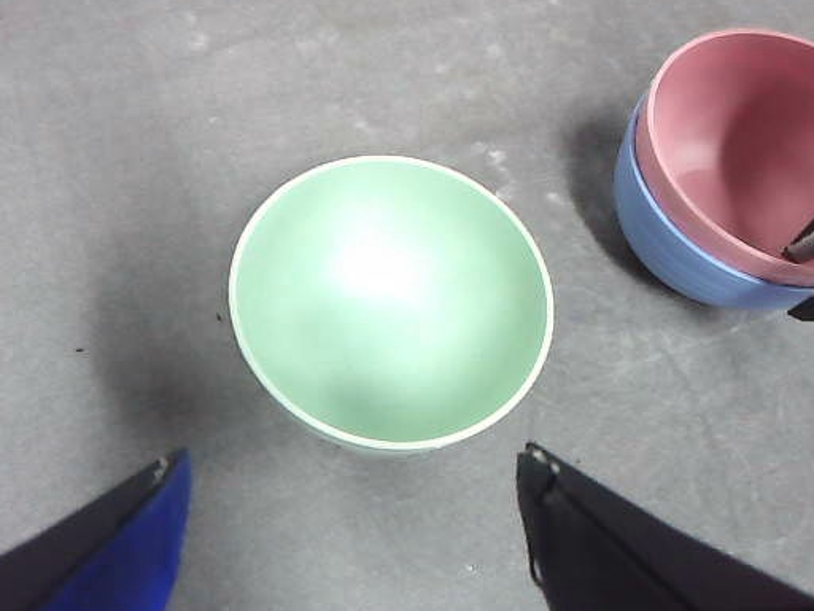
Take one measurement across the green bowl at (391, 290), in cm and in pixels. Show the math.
Actual size ≈ 14.7 cm
Opposite edges: (229, 303), (552, 303)
Size in pixels = 552 - 229 = 323 px
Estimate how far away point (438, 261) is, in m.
0.401
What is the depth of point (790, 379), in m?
0.420
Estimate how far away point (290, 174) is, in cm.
45.1
